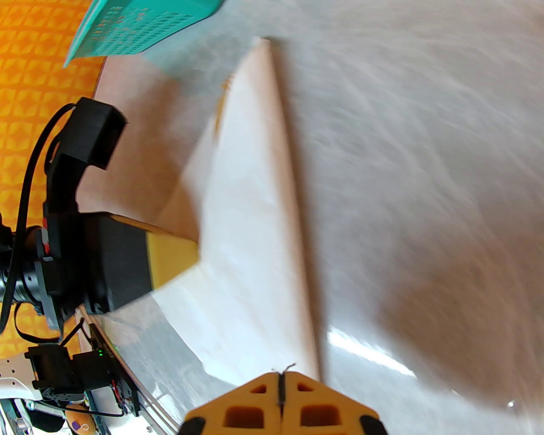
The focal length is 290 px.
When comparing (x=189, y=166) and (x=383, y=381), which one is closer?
(x=383, y=381)

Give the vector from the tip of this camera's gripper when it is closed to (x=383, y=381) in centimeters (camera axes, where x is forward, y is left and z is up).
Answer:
(1.8, -4.6, -1.7)

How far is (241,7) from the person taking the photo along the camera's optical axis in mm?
164

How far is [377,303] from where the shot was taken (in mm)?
112

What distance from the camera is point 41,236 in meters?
0.116

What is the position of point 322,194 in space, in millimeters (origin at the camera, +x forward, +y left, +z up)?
(128, -21, 18)

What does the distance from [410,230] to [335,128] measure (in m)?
0.057

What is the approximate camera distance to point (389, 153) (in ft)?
0.353

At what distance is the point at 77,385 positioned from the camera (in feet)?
0.911

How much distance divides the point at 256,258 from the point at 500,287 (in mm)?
118

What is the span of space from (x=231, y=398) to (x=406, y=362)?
0.076 meters

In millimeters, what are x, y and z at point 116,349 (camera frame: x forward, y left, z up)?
(333, 228, -166)

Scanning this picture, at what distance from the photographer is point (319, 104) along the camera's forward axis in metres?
0.127

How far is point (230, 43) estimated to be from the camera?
0.170 m

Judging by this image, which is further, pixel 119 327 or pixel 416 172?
pixel 119 327

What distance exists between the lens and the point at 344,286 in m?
0.122

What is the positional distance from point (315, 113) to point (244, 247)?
0.080 metres

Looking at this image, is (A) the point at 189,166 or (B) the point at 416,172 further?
(A) the point at 189,166

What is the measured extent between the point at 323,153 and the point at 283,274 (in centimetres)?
6.1

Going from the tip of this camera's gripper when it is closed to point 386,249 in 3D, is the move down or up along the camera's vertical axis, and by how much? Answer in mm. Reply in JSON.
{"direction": "up", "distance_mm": 42}

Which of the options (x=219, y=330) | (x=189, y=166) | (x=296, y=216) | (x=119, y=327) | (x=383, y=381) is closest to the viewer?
(x=383, y=381)

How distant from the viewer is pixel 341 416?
62 mm

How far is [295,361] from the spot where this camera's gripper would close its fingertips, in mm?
49

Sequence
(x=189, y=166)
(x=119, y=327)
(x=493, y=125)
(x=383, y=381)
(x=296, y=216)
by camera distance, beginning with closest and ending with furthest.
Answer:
(x=493, y=125)
(x=383, y=381)
(x=296, y=216)
(x=189, y=166)
(x=119, y=327)

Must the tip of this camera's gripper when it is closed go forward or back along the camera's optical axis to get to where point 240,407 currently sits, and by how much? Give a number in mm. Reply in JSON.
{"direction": "back", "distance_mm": 22}

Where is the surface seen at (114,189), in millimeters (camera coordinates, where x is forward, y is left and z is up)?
(301, 196, 53)

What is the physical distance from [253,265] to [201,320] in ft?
0.217
